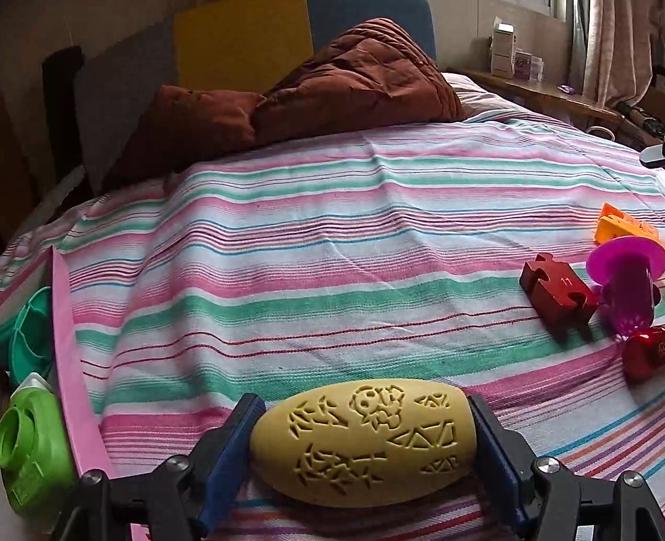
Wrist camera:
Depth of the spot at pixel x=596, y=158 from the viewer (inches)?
13 inches.
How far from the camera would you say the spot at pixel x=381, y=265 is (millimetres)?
182 millimetres.
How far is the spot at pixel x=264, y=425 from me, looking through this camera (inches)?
4 inches.
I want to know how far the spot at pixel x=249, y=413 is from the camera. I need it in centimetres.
10 centimetres.
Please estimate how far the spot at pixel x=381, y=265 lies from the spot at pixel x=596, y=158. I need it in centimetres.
43 centimetres.
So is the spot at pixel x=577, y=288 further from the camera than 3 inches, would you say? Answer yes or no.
Yes.
